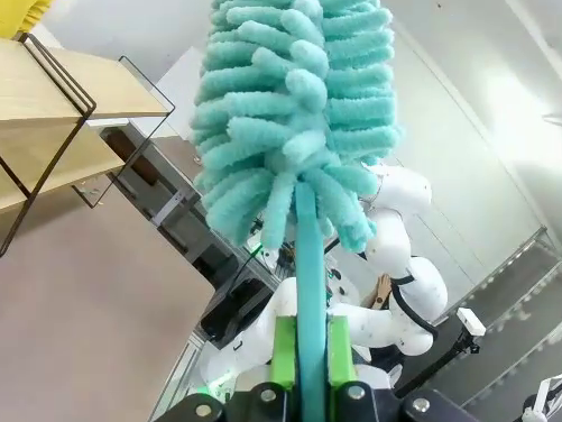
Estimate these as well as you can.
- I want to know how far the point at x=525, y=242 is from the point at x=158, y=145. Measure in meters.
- 3.648 meters
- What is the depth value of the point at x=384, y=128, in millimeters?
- 132 millimeters
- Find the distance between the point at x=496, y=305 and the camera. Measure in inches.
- 136.4 inches
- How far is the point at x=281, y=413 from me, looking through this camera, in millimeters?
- 93 millimeters
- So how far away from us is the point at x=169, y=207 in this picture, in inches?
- 86.6 inches
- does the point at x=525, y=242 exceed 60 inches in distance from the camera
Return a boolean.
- true
